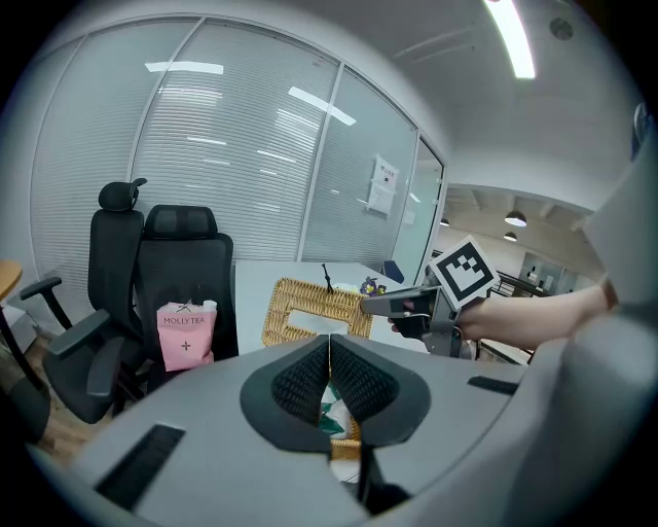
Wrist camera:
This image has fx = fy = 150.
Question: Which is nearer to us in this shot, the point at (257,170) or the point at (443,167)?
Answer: point at (257,170)

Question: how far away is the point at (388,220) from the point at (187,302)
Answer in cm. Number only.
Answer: 164.5

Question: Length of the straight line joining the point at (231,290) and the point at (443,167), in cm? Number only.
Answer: 312.4

